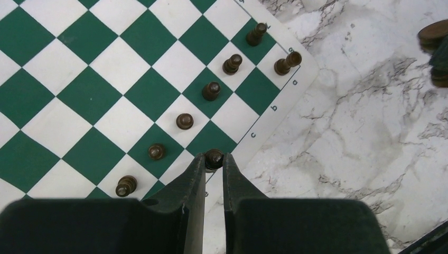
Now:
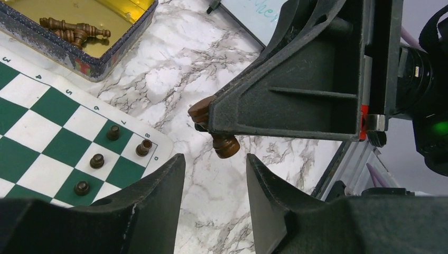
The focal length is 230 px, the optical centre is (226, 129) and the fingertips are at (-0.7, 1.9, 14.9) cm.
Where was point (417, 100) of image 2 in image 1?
out of view
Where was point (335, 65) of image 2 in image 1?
out of view
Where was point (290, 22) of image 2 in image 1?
out of view
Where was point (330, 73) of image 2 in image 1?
out of view
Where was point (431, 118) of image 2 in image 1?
out of view
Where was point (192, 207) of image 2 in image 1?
[321, 156]
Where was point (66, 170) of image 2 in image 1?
[198, 66]
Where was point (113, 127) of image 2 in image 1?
[260, 25]
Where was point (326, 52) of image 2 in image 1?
out of view
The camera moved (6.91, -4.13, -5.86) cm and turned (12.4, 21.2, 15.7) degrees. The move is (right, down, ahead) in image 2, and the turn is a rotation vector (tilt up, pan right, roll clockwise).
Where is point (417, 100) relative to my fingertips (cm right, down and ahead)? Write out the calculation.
Same point in image 1: out of view, so can't triangulate
Estimated depth ~ 16.4 cm
Right of the camera ~ 13.8 cm
Down from the camera ~ -2.1 cm
Offset = (right, down, depth) - fingertips = (13.8, -2.1, 16.4) - (-0.7, 1.9, 14.9) = (14.5, -4.0, 1.5) cm
Would the fingertips close on that exact spot? no
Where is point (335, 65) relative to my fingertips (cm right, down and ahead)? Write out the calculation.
Same point in image 1: out of view, so can't triangulate
Estimated depth ~ 13.2 cm
Right of the camera = (x - centre x) * depth / focal length = (335 - 226) * 13.2 / 230 = 6.3 cm
Down from the camera = (y - centre y) * depth / focal length = (65 - 129) * 13.2 / 230 = -3.7 cm
Offset = (right, down, depth) - fingertips = (6.3, -3.7, 13.2) - (-0.7, 1.9, 14.9) = (7.0, -5.6, -1.7) cm
Would the fingertips close on that exact spot? no
